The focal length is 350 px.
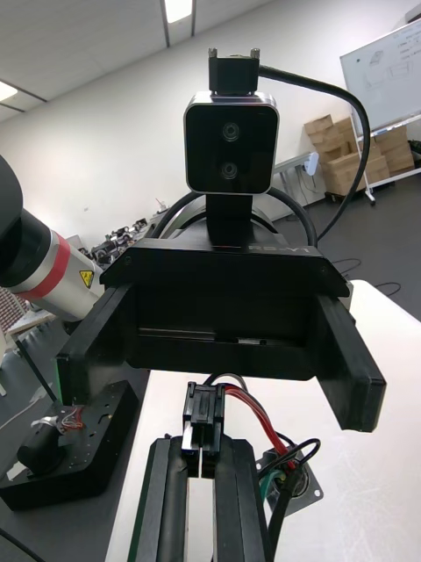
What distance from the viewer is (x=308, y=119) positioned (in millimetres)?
4395

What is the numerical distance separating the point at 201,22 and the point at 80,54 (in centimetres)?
145.2

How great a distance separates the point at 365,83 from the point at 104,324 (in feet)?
15.712

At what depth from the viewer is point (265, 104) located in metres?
0.143

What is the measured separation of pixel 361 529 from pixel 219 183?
526 millimetres

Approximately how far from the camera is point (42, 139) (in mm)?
4560

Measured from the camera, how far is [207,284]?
159 mm

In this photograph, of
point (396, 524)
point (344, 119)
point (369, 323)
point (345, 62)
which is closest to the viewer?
point (396, 524)

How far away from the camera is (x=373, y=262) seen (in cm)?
284.2

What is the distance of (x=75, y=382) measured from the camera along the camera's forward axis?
0.110 m

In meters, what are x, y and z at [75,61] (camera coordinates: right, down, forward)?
(-1.448, -2.465, 3.804)

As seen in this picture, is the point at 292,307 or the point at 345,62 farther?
the point at 345,62

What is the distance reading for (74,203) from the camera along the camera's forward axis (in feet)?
15.790

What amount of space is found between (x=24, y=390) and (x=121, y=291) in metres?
3.434

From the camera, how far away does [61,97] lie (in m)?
4.403

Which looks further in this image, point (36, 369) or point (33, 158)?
point (33, 158)

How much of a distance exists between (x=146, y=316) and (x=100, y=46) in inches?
177.76

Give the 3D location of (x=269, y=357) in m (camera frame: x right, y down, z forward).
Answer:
(0.031, 0.037, 0.166)

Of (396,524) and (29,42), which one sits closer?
(396,524)

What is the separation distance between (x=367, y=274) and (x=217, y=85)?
283.5 cm

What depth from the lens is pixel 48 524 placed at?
1594mm

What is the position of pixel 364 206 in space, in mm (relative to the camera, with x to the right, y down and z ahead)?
(1982, -938, 4283)

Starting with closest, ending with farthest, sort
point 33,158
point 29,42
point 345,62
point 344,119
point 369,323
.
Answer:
1. point 369,323
2. point 29,42
3. point 345,62
4. point 344,119
5. point 33,158
